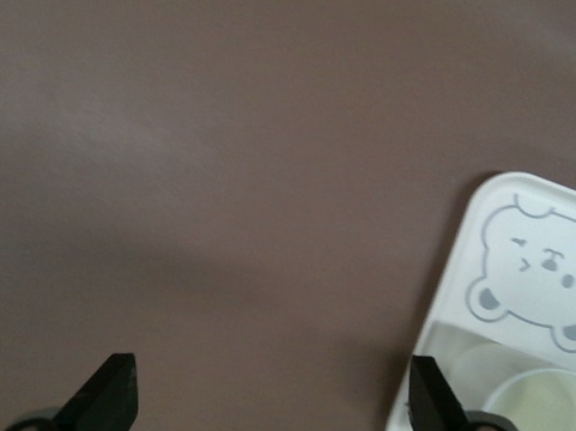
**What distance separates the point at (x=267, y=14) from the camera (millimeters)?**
About 323 millimeters.

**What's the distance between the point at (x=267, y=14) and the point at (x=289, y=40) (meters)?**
About 0.024 meters.

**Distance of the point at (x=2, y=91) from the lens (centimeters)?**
About 33.3 centimeters.

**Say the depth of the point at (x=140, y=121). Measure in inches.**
About 12.9 inches.

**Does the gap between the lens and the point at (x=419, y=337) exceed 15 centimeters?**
Yes.

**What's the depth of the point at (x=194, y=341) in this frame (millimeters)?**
About 327 millimeters.

